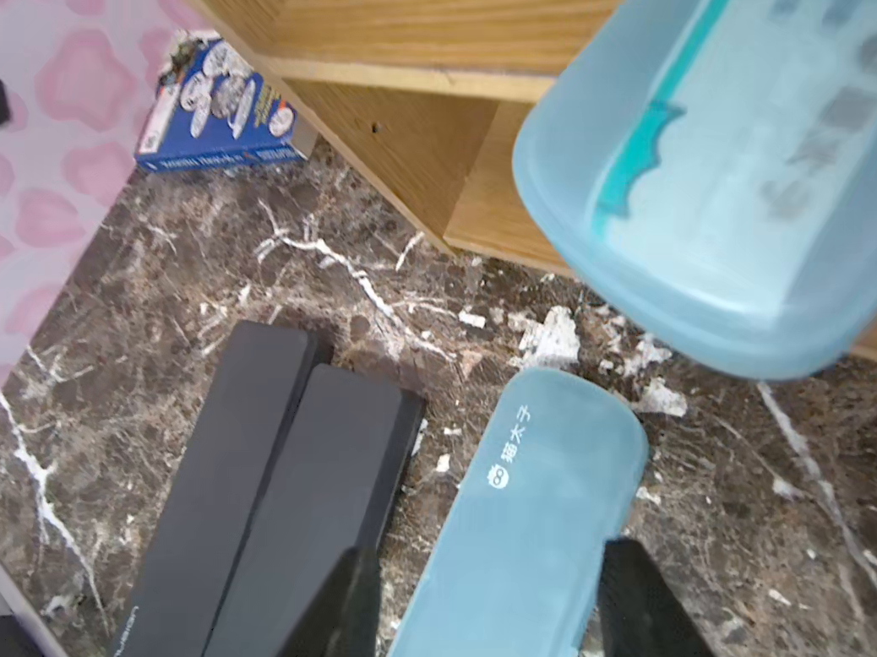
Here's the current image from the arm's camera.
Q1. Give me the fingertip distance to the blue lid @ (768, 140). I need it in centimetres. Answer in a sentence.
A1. Right now, the blue lid @ (768, 140) is 8.6 centimetres from the gripper tips.

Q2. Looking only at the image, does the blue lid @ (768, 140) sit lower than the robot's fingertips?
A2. No.

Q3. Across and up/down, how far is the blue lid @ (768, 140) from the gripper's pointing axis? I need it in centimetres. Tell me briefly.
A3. You'd move 5.0 centimetres right and 6.0 centimetres up.

